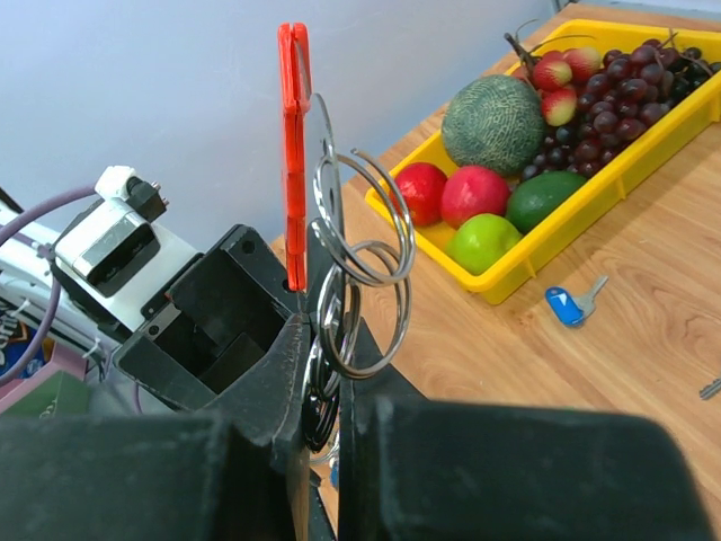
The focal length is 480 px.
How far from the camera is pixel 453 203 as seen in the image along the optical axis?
557 mm

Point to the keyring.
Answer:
(294, 148)

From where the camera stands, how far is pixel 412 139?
31.31 inches

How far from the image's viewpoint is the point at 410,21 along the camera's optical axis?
0.758m

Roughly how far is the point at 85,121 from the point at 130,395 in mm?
422

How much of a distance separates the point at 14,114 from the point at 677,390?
810 mm

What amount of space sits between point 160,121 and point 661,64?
0.625 m

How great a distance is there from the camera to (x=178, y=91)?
0.680 meters

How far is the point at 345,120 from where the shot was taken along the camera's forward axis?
31.51 inches

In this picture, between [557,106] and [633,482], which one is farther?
[557,106]

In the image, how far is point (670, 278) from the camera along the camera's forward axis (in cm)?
45.7

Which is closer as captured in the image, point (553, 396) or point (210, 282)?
point (210, 282)

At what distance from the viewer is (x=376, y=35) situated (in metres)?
0.748

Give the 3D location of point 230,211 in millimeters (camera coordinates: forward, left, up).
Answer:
(809, 222, 101)

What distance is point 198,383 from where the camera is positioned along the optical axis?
0.797ft

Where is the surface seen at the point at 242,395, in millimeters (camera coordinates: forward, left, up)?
(83, 21, -22)

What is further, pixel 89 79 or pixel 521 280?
pixel 89 79

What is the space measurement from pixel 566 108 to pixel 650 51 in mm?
88
